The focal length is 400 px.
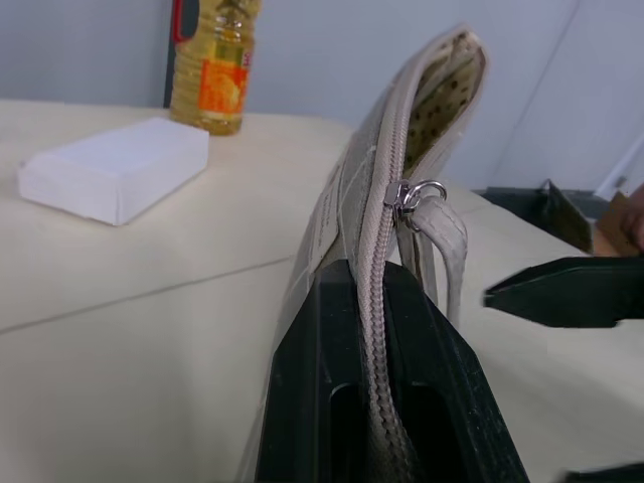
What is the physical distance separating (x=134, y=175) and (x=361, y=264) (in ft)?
0.92

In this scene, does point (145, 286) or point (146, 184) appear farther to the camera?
point (146, 184)

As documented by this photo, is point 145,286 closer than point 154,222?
Yes

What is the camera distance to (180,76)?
19.99 inches

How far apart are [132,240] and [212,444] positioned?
17.4cm

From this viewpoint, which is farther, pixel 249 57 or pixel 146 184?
pixel 249 57

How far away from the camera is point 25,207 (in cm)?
29.5

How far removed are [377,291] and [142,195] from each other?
299 millimetres

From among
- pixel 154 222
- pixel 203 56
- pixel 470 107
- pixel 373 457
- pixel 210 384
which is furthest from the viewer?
pixel 203 56

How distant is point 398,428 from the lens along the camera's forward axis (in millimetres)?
60

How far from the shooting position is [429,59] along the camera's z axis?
12.0cm

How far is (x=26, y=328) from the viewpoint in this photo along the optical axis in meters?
0.21

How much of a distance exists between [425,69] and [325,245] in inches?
2.44

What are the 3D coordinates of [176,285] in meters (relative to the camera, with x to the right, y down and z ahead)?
(-0.096, 0.028, 0.266)

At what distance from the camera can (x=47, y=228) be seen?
0.28m

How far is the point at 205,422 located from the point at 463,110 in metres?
0.17

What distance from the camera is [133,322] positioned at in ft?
0.75

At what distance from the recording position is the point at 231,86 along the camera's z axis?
518 mm

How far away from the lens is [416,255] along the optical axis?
0.293 ft

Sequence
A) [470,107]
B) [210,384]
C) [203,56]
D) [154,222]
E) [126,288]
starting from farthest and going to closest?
[203,56], [154,222], [126,288], [210,384], [470,107]

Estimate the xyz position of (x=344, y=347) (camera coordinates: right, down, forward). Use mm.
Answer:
(4, 16, 61)

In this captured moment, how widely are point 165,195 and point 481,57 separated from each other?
0.30m

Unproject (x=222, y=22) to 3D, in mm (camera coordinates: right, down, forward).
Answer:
(-118, -268, 480)
